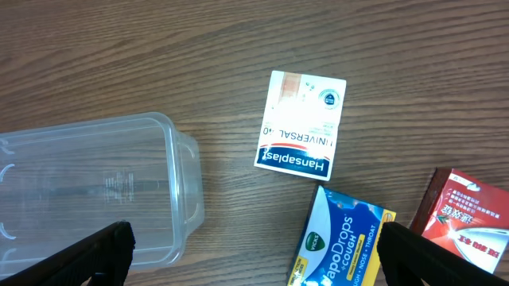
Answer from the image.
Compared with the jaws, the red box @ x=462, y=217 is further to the right in the image.
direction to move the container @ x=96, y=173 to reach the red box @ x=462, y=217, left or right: right
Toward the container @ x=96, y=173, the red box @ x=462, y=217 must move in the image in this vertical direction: up.
